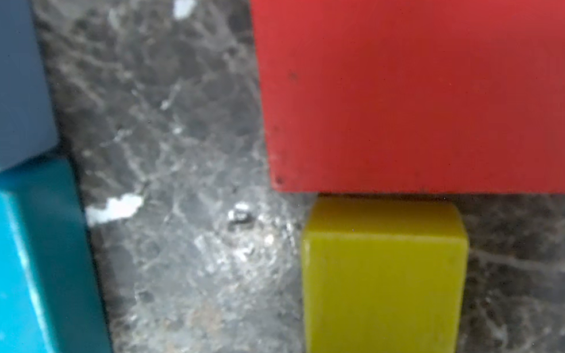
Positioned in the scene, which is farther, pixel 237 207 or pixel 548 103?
pixel 237 207

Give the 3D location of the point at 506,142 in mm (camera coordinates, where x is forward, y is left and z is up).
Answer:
(53, -34, 5)

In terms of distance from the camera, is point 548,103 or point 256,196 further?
point 256,196

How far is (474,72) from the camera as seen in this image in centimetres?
5.0

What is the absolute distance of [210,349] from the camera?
10.2 cm

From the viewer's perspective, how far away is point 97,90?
8.3 cm

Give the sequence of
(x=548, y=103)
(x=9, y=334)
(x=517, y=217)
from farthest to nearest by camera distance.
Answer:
1. (x=9, y=334)
2. (x=517, y=217)
3. (x=548, y=103)

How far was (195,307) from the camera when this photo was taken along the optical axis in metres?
0.10

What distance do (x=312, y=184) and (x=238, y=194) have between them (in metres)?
0.03

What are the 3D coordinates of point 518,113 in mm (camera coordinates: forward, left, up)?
(51, -35, 9)

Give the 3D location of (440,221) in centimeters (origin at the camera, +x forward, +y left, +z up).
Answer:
(6.5, -2.8, -0.8)

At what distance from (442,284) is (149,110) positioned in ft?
0.20

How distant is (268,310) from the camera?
0.305 ft

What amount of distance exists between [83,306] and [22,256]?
1.9cm

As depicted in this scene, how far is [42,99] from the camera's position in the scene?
83 millimetres

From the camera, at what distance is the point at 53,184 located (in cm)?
8.6

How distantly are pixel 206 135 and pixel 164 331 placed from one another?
49mm

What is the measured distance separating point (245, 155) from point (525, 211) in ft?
0.19

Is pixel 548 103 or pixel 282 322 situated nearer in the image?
pixel 548 103

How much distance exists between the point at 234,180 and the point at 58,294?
4.1 centimetres

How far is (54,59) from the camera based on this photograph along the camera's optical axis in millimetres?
82

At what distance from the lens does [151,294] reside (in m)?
0.10

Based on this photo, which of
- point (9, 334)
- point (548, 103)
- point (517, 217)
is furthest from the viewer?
point (9, 334)
